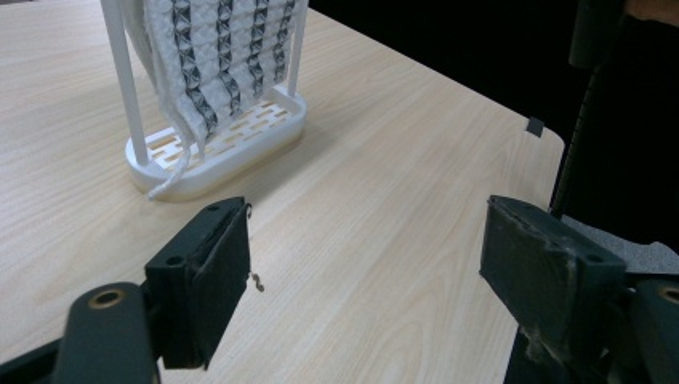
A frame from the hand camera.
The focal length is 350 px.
Would you say point [146, 40] lies more than 0.1m from where the camera is?
yes

Is point [521, 176] or is point [481, 368] the farther one from the camera? Use a full sentence.
Seen from the camera, of point [521, 176] and point [481, 368] the further one is point [521, 176].

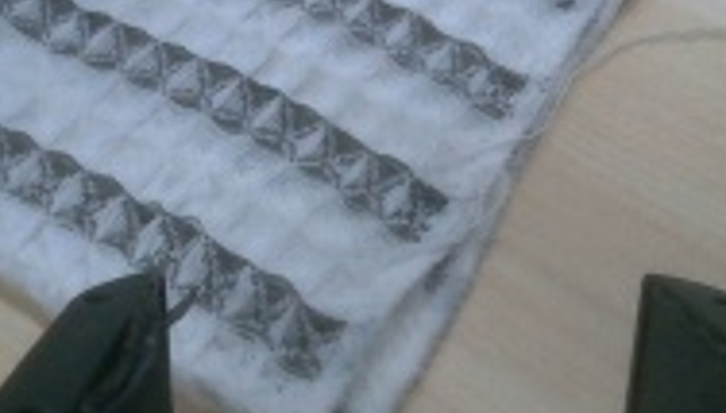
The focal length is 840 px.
Would you say point [225, 407] lies more than 0.34m from where the camera is?
no

Is point [388, 330] or is point [662, 364] the farther one from the camera? Use a full sentence.
Seen from the camera, of point [388, 330] and point [662, 364] the further one is point [388, 330].

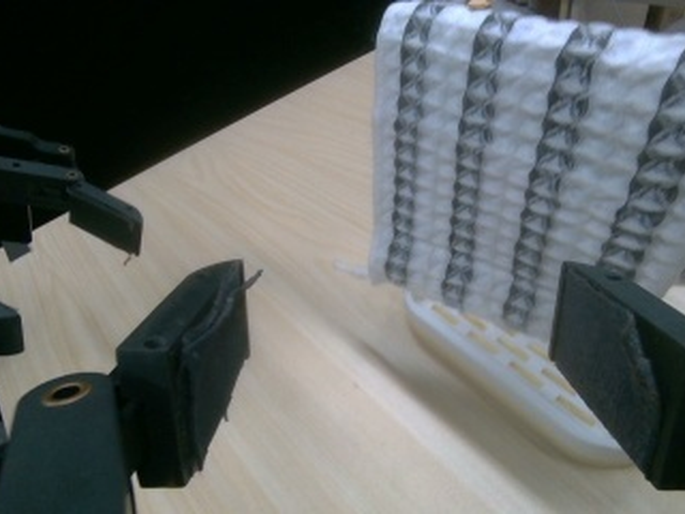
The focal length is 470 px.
Would you say point [236, 159] lies more than 0.3m from where the camera is?
yes

Is point [557, 133] or is point [542, 410] the farther one from the camera? Use a full sentence.
Seen from the camera, of point [557, 133] and point [542, 410] the further one is point [542, 410].

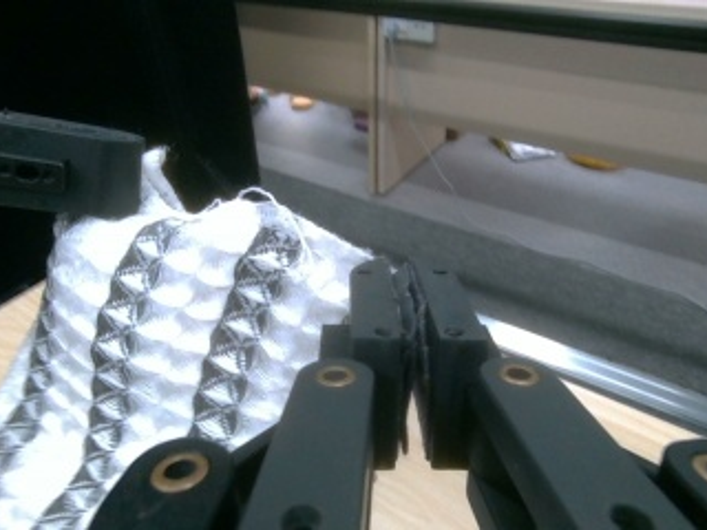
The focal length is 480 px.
Would you say point [593, 27] lies more than 2.6m from where the camera is?
no

Is point [672, 391] or is point [449, 71] the farther one from the camera? Use a full sentence.
Seen from the camera, of point [672, 391] and point [449, 71] the further one is point [449, 71].

